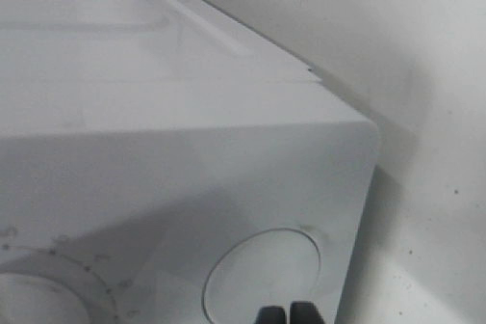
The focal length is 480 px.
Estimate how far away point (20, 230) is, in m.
0.092
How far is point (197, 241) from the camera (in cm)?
11.0
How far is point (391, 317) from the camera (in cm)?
15.4
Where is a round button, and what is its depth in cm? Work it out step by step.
Pixel: (271, 269)
Endpoints: (204, 308), (317, 247)
Size in pixels = sqrt((317 - 204)^2 + (308 - 247)^2) = 128 px
Physical size ≈ 3.4 cm
Depth = focal length * physical size / size in pixels = 480 * 3.4 / 128 = 12.8 cm
